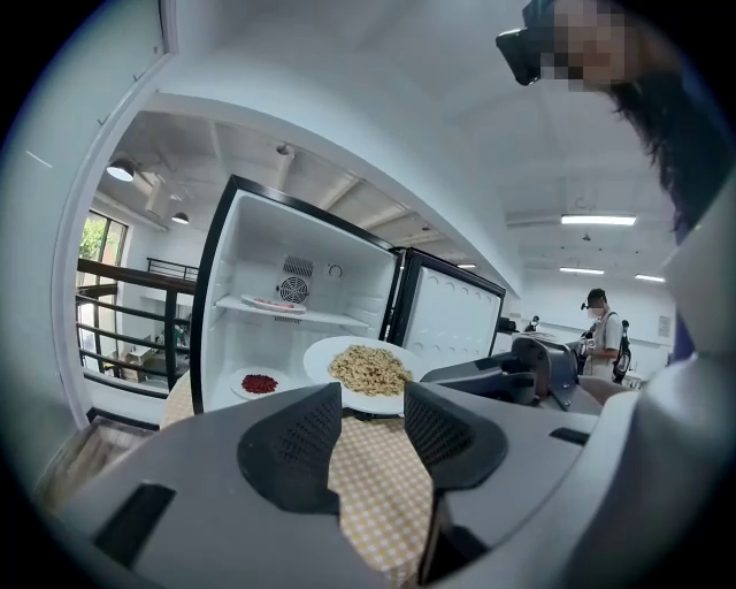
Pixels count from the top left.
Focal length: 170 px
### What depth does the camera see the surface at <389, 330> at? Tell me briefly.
I'd say 42.5 centimeters.

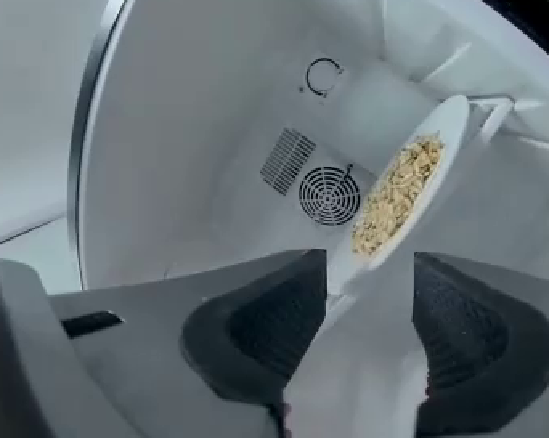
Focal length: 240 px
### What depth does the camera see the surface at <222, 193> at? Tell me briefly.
I'd say 36.4 centimeters.

